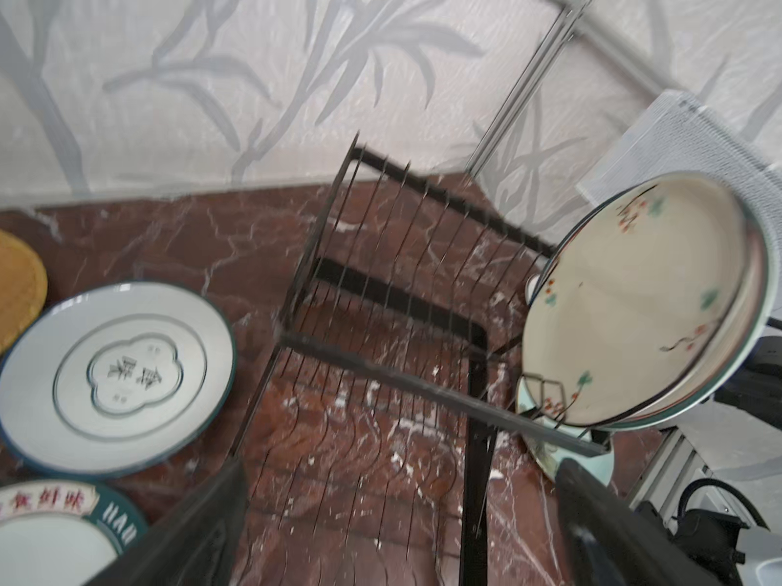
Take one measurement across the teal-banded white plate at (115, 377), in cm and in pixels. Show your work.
Real span ≈ 19.3 cm
Opposite edges: (83, 293), (145, 467)
Span in pixels = √((145 - 83)² + (467 - 293)²) = 185 px
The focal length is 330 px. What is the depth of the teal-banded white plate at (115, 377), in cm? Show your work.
Depth = focal length · real span / span in pixels = 330 · 19.3 / 185 = 34.4 cm
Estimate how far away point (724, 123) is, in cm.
52.7
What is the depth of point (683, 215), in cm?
23.9
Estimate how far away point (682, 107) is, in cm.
54.3
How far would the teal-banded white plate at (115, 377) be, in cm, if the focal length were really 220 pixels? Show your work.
Depth = focal length · real span / span in pixels = 220 · 19.3 / 185 = 23.0 cm
